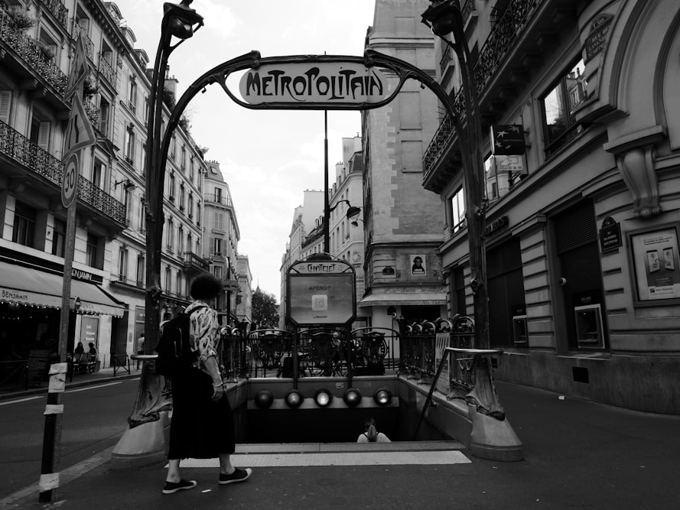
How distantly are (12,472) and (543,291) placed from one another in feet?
34.9

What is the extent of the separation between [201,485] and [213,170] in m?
61.0

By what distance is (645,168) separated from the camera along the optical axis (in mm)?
8004

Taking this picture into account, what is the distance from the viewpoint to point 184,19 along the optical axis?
5.83 meters

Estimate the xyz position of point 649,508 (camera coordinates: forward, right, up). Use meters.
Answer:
(3.61, 2.23, -1.84)

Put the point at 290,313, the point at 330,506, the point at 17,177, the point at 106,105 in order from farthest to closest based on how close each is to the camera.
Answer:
the point at 106,105 > the point at 17,177 > the point at 290,313 > the point at 330,506

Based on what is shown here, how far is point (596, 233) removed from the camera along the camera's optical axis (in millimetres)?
9740

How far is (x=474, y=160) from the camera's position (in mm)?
5949

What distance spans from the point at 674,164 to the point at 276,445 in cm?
730

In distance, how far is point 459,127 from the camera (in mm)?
6256

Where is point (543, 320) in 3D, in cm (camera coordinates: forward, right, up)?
(1170, 479, -155)

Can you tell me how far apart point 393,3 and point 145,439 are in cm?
3454

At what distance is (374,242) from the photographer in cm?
2988

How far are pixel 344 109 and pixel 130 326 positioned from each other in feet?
83.5

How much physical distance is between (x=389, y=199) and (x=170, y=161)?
16.8 meters

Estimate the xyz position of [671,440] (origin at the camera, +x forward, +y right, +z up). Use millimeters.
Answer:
(5790, 3840, -2148)

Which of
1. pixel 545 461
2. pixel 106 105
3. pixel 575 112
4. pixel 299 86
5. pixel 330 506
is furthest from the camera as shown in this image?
pixel 106 105

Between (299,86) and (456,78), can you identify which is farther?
(456,78)

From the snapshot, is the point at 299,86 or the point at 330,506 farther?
the point at 299,86

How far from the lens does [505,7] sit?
13491 millimetres

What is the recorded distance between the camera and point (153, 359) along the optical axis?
5171 mm

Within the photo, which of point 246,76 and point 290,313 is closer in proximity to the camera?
point 246,76

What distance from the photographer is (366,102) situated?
613cm
